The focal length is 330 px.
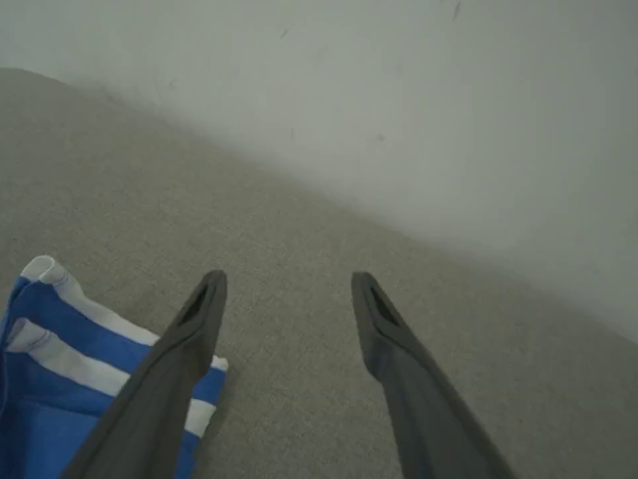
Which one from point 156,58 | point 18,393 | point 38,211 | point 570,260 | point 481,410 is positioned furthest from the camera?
point 156,58

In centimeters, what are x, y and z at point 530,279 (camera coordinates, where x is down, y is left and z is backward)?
(5.6, -29.4, -47.8)

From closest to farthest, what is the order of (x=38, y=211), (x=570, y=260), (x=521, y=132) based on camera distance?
(x=38, y=211) < (x=521, y=132) < (x=570, y=260)

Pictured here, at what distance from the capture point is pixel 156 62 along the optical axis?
50.4 cm

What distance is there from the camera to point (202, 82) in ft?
1.62

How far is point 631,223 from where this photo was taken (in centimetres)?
37.5

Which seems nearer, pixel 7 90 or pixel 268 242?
pixel 268 242

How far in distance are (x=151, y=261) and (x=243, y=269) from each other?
0.279 feet

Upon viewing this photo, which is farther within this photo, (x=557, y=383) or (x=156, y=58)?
(x=156, y=58)

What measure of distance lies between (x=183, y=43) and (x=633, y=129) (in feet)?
1.79

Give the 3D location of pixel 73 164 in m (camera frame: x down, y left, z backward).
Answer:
(-0.088, 0.288, -0.356)

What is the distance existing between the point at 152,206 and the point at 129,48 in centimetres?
35.7

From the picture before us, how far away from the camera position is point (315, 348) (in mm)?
272

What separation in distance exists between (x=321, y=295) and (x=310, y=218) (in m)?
0.11

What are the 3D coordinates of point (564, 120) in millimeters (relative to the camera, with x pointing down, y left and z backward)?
(-119, -243, -339)

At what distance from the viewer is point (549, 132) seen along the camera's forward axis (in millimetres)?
351

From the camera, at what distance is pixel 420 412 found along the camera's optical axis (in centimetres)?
6.4

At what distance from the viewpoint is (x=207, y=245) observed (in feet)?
1.04

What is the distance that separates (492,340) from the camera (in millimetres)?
318

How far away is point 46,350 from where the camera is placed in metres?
0.20

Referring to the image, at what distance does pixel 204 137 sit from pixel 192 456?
51.3cm

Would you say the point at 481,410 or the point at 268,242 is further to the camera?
the point at 268,242

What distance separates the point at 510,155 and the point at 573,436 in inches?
10.87
